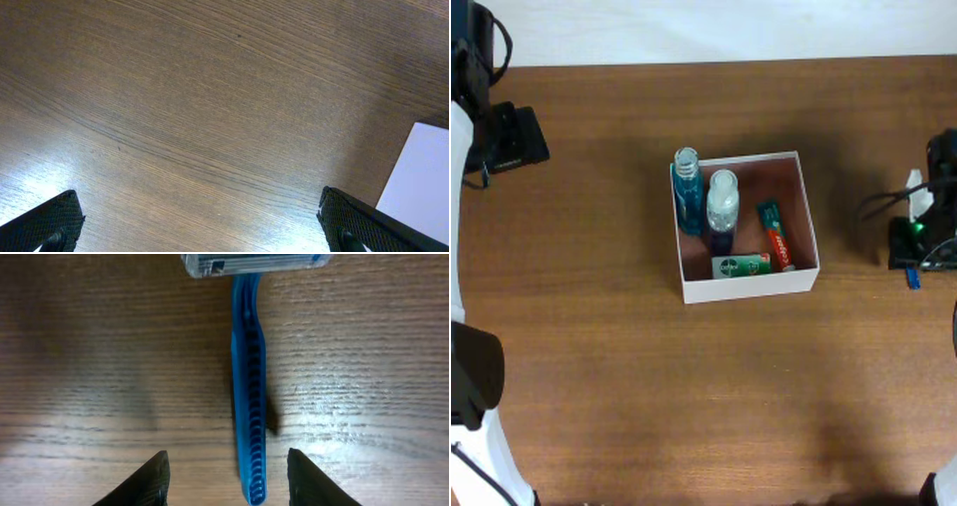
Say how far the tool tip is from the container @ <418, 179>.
It's 31.7cm.
